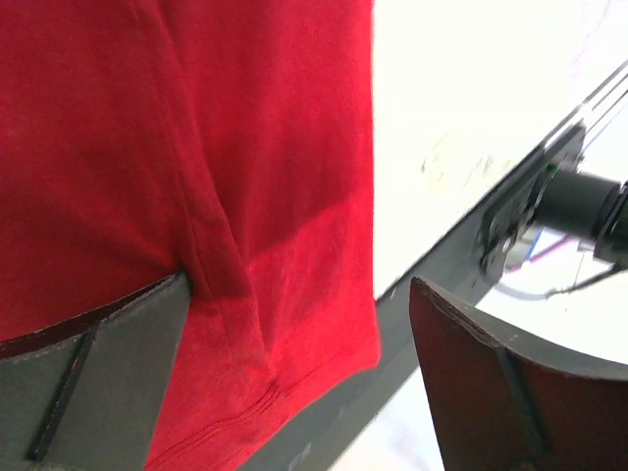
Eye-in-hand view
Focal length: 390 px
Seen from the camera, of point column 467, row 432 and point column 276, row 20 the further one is point column 276, row 20.
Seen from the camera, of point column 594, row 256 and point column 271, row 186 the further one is point column 594, row 256.
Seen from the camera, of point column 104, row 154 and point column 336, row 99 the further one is point column 336, row 99.
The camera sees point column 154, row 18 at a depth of 0.111 metres.
